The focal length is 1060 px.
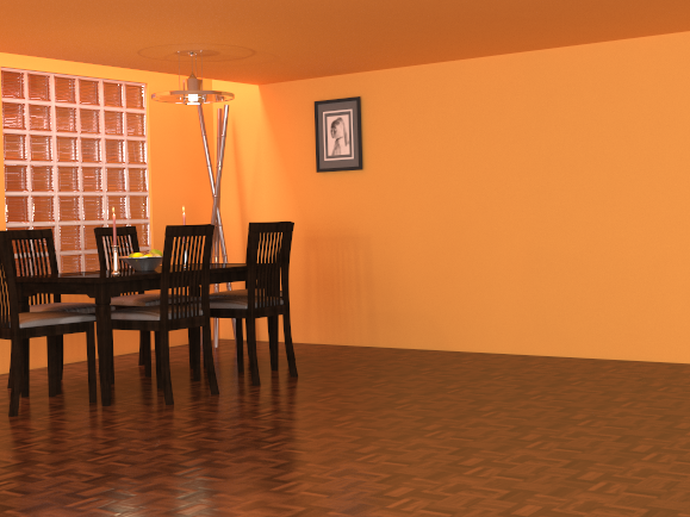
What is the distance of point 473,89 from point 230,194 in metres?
2.01

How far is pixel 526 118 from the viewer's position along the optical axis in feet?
19.3

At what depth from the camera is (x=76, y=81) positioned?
643 cm

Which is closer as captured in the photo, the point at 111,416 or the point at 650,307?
the point at 111,416

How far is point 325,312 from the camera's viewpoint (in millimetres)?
6822

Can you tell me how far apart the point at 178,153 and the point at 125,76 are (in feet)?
2.08

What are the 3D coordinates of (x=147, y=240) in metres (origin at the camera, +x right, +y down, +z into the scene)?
(-1.27, -0.12, 6.88)

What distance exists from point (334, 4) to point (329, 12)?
0.18 metres

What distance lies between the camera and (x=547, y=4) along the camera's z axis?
14.9 feet

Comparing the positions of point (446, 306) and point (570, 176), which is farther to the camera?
point (446, 306)

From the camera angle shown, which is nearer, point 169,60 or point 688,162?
point 688,162

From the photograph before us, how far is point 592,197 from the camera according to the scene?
5.67 m

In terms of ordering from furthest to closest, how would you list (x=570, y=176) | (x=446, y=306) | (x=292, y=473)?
1. (x=446, y=306)
2. (x=570, y=176)
3. (x=292, y=473)

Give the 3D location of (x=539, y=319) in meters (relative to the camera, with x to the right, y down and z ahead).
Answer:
(1.09, 0.35, 5.91)

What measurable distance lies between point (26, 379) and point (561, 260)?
2848mm

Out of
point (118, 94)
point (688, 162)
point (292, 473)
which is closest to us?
point (292, 473)

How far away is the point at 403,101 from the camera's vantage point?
6.38 meters

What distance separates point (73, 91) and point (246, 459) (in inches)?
138

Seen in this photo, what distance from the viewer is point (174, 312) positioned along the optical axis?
4871 millimetres

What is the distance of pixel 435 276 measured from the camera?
631cm

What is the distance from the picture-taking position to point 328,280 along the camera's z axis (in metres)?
6.80

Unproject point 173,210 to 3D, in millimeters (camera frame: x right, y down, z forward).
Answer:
(-1129, -321, 7044)

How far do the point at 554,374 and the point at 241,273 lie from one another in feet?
5.51
